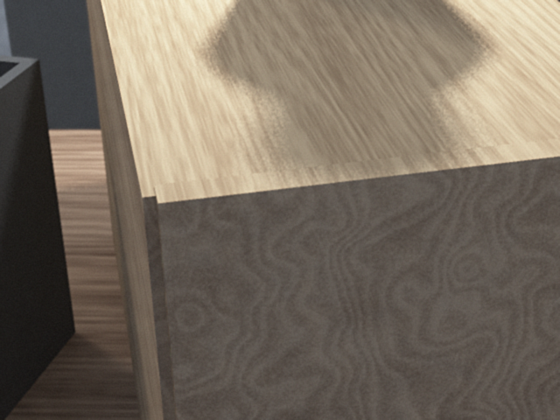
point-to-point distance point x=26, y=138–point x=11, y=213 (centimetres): 4
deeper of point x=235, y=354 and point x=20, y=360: point x=20, y=360
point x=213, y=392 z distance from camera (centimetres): 33
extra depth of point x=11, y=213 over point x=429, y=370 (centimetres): 27
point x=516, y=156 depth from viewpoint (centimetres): 32
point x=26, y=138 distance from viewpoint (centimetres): 62
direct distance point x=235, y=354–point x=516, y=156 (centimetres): 9
